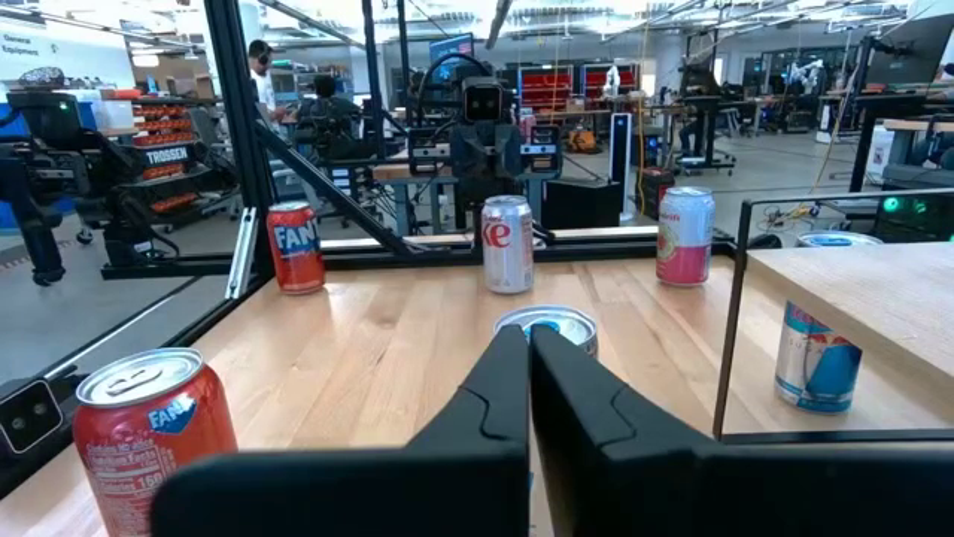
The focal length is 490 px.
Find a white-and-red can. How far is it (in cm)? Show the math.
Pixel: (687, 208)
Edge pixels: (681, 283), (688, 187)
Span in pixels = √((688 - 681)² + (283 - 187)²) = 96 px
Physical span ≈ 12.3 cm
Depth = focal length · physical span / span in pixels = 490 · 12.3 / 96 = 62.8 cm
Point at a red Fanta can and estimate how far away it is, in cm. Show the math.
Pixel: (292, 224)
Edge pixels: (288, 203), (303, 293)
Span in pixels = √((303 - 288)² + (293 - 203)²) = 91 px
Physical span ≈ 12.5 cm
Depth = focal length · physical span / span in pixels = 490 · 12.5 / 91 = 67.3 cm
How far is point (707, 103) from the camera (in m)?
4.500
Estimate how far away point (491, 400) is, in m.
0.072
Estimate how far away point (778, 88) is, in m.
4.573
